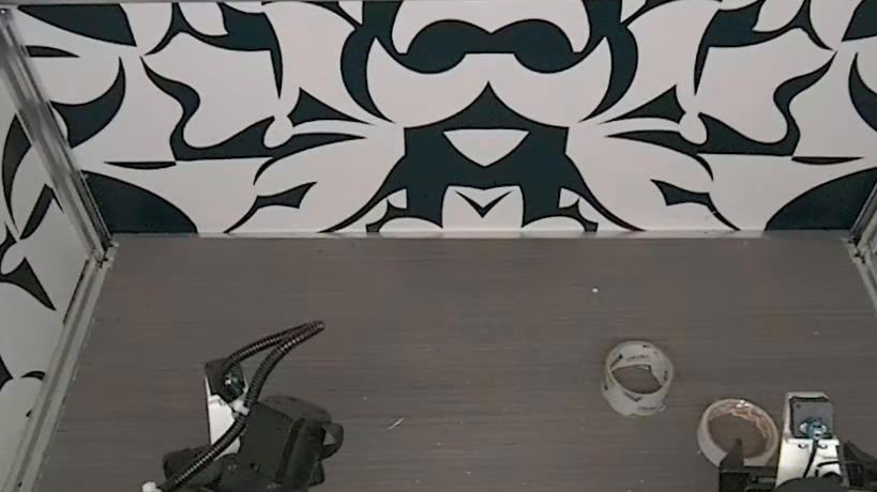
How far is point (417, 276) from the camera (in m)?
1.240
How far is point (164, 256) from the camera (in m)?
1.219
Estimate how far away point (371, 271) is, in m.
1.252
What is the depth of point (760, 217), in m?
1.262
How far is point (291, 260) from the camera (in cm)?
123.5
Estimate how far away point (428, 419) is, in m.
1.027
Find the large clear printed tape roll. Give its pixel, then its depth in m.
(625, 402), 1.008 m
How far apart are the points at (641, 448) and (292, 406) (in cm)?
51.7
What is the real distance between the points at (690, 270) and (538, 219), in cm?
24.3
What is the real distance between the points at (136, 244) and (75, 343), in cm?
17.8
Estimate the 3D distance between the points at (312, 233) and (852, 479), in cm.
82.8
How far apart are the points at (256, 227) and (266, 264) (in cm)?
7.2
